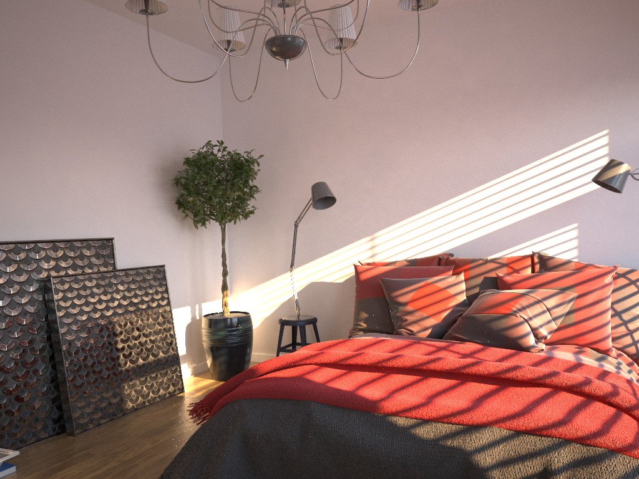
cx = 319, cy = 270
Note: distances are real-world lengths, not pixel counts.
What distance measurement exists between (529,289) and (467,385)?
143 cm

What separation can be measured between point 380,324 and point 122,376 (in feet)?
6.04

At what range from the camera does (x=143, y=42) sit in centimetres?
439

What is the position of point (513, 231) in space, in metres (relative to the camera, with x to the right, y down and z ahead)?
(1.46, -0.29, 4.18)

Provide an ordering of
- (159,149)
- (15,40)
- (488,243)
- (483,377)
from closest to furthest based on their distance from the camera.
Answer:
(483,377), (15,40), (488,243), (159,149)

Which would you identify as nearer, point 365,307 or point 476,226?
point 365,307

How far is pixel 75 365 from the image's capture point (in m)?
3.54

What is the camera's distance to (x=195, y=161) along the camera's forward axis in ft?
14.1

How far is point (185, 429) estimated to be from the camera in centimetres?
354

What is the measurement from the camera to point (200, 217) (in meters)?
4.62

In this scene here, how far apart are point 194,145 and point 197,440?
3047 mm

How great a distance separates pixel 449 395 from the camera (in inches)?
93.6

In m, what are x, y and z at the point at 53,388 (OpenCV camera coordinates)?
(-1.69, 0.76, 3.52)

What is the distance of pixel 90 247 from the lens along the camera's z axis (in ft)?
12.6

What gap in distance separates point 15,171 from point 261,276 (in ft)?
7.70

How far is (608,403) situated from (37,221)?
133 inches

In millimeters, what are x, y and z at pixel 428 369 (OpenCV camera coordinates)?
(491, 449, 2491)

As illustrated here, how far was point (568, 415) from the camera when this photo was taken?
210 cm

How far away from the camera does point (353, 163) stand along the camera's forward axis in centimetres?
472

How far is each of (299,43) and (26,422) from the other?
9.00ft

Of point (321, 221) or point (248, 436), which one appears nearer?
point (248, 436)

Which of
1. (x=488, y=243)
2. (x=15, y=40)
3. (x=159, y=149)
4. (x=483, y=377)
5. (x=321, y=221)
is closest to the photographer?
(x=483, y=377)

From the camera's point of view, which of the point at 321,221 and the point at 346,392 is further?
the point at 321,221
